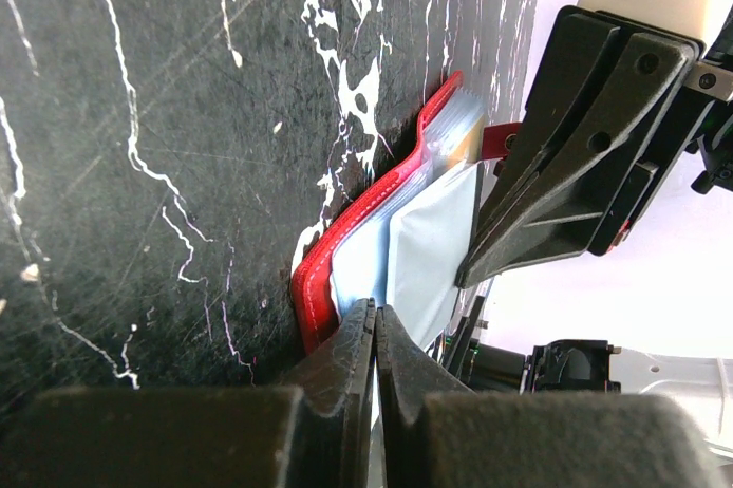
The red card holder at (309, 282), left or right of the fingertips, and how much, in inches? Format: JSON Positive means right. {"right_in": -0.6}
